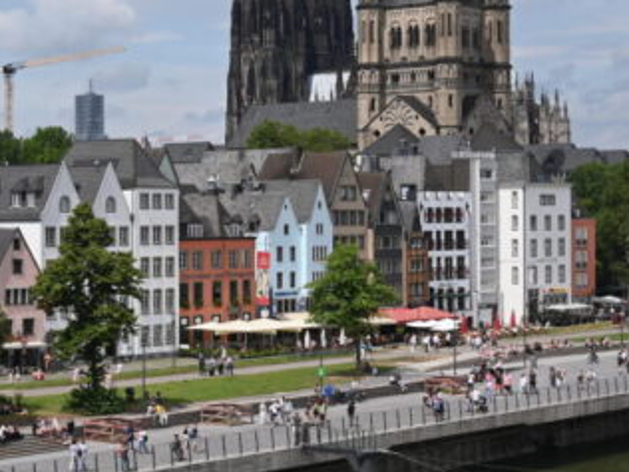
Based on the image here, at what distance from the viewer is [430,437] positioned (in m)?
78.5

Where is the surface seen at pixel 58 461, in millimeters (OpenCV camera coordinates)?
(-9139, 8038, 67676)

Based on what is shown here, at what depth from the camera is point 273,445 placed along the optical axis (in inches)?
2839

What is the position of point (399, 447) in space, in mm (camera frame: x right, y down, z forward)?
(3518, 8795, 79427)

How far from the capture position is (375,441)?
73501 millimetres

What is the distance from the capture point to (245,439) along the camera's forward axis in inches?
2912

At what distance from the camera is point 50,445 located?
71.7 meters

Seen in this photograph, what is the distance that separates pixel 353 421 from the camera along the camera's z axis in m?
76.8

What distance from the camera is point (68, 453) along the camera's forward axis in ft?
232

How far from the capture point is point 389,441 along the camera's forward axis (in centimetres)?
7596

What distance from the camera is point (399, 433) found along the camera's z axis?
76.7 m

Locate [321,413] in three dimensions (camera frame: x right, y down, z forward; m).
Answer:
(0.28, 7.23, 77.62)
